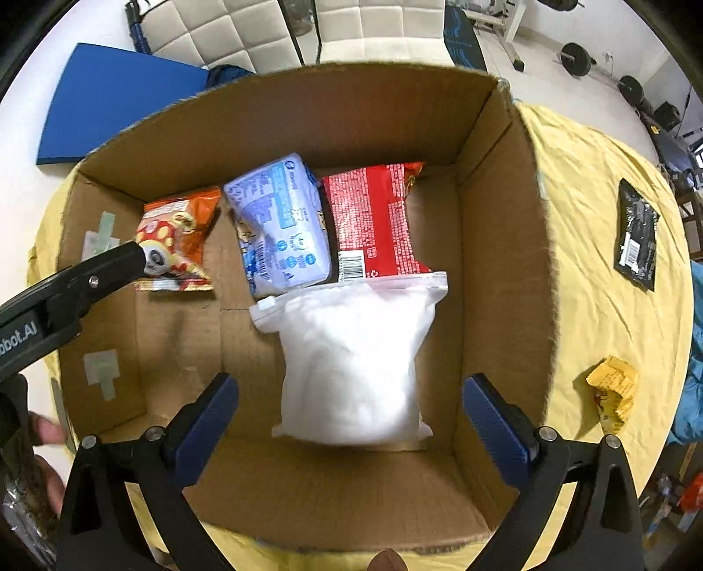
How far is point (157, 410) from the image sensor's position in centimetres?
22.2

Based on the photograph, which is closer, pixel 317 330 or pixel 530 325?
pixel 530 325

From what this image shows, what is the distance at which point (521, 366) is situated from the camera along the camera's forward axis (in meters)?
0.11

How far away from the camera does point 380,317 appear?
0.15m

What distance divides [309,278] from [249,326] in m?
0.08

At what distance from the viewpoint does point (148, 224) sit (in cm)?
16.6

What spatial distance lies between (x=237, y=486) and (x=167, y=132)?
0.824ft

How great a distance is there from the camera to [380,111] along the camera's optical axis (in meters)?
0.14

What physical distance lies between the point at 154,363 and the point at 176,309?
67mm

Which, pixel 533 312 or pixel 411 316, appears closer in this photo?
pixel 533 312

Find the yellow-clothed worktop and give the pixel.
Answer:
[585,281]

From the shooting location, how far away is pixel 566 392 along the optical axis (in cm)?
18.8

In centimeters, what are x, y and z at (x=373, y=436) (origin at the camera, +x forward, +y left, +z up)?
(14.6, -1.5, -8.2)

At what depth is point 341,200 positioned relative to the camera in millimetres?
174

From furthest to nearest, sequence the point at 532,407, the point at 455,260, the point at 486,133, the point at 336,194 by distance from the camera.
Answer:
the point at 455,260
the point at 336,194
the point at 486,133
the point at 532,407

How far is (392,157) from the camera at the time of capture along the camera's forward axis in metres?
0.19

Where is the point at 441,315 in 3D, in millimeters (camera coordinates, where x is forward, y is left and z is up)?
(197, -71, -13)

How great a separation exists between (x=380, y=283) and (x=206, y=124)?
158 mm
